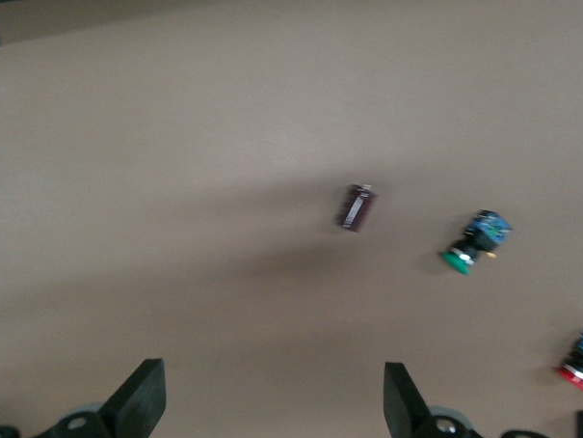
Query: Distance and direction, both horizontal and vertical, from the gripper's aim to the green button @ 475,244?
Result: right by 220 millimeters, up by 13 millimeters
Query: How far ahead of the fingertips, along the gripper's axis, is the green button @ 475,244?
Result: 280 millimeters
